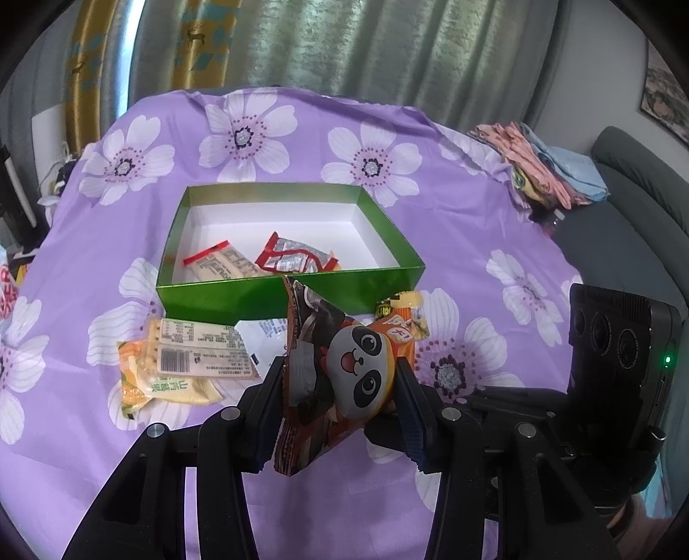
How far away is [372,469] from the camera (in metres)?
0.19

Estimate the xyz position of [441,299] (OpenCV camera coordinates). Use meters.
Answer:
(0.141, 0.008, 0.361)

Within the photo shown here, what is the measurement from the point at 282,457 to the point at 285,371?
1.54 inches

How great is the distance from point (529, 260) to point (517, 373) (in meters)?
0.45

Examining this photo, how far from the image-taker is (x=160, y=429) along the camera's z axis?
6.2 centimetres

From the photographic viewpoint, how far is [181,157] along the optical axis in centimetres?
45.9

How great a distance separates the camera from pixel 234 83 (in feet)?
2.28

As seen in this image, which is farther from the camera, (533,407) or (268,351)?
(268,351)

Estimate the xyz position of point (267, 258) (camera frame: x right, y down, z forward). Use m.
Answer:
(-0.082, -0.039, 0.282)

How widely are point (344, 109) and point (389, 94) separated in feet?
1.86

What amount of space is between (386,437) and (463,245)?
18.38 inches

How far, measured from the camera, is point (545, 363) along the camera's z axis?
1.039 ft

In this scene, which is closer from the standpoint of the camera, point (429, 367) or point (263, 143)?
point (429, 367)

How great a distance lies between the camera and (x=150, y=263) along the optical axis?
11.10 inches

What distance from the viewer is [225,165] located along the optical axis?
1.637 feet

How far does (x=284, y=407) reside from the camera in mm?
94

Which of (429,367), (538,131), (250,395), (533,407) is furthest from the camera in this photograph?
(538,131)

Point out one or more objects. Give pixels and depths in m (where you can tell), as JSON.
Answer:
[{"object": "grey sofa", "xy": [624, 224]}, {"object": "yellow cracker pack", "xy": [189, 366], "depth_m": 0.187}, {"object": "green box", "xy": [275, 293], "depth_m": 0.240}, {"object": "purple flowered cloth", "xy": [473, 241], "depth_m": 0.518}, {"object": "orange panda snack bag", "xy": [357, 379], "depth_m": 0.098}]
